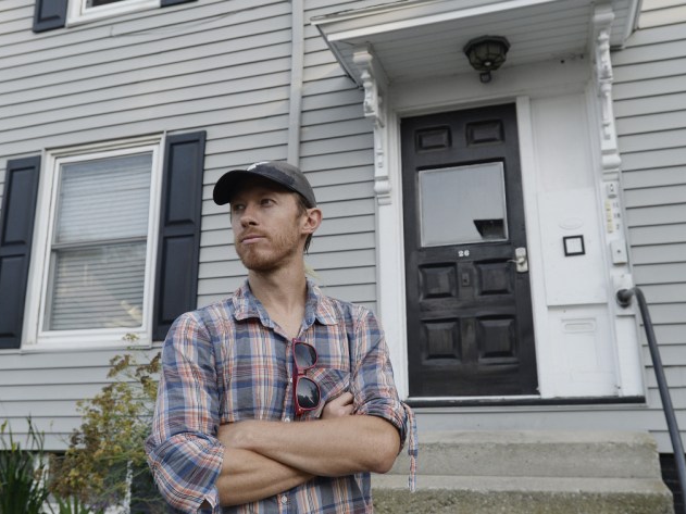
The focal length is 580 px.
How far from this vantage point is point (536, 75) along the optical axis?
3690mm

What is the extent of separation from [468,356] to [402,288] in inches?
23.4

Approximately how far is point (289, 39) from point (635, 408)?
3.41 meters

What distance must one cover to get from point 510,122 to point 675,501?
241 cm

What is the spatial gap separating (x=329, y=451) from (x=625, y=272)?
8.86ft

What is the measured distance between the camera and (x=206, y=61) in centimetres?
456

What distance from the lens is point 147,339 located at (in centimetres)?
418

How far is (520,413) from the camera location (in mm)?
3237

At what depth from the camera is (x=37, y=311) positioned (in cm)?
457

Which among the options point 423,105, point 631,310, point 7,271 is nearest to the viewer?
point 631,310

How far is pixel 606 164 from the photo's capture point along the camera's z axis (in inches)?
132

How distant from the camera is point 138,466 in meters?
3.66

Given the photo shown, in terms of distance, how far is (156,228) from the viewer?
4.38 meters

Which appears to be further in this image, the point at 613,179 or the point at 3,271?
the point at 3,271

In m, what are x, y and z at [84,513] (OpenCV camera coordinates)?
(-1.35, 1.34, 3.06)

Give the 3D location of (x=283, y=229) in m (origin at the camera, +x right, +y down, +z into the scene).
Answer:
(-0.14, -0.06, 1.37)

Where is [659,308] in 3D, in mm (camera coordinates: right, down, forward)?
(1787, 289, 3188)

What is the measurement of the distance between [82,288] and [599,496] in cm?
394

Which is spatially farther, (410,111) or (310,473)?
(410,111)

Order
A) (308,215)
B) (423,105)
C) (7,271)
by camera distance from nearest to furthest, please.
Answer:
(308,215)
(423,105)
(7,271)

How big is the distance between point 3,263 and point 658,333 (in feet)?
15.4

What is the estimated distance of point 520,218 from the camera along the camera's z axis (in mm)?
3615
